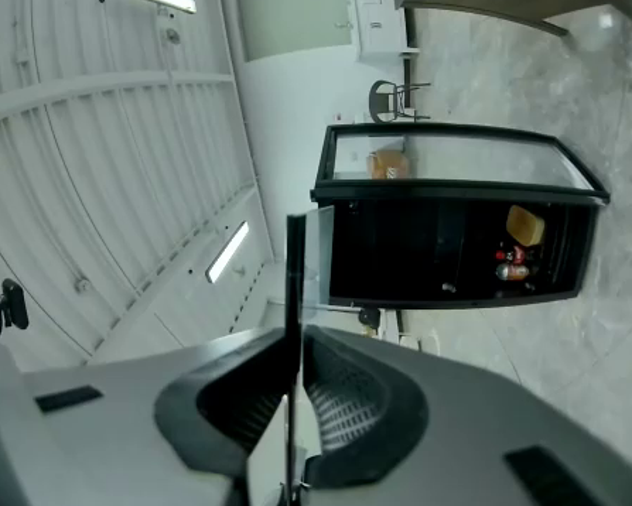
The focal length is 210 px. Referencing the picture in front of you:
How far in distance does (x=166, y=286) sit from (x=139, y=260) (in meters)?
0.371

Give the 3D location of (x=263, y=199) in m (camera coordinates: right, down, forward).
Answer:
(-0.996, -1.008, 3.908)

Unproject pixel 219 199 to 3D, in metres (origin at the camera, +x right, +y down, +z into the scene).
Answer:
(-1.439, -0.777, 2.931)

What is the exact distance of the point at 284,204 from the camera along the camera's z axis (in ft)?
12.775

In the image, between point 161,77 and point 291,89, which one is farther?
point 291,89

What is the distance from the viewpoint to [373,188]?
0.505 meters

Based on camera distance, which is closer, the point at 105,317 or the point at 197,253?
the point at 105,317

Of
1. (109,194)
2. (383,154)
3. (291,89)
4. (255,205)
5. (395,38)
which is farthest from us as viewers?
(255,205)

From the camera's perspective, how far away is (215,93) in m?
2.436

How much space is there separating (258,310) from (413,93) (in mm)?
4419

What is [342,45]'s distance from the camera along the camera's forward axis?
2207 mm

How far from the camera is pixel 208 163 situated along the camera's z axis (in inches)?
100.80

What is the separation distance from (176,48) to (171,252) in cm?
247.8

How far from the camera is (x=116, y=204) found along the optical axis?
1360mm

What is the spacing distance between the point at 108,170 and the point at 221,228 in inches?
66.56

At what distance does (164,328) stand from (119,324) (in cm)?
62.5

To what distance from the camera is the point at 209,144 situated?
2538 millimetres

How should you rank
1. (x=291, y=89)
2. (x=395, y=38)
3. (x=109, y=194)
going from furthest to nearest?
1. (x=291, y=89)
2. (x=395, y=38)
3. (x=109, y=194)

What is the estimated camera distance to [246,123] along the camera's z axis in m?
3.057

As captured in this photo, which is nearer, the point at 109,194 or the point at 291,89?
the point at 109,194

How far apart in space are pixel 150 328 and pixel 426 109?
157.12 inches

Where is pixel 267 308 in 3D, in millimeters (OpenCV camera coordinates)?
(-955, 1146, 4244)

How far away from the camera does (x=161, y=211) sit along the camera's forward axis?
1896mm
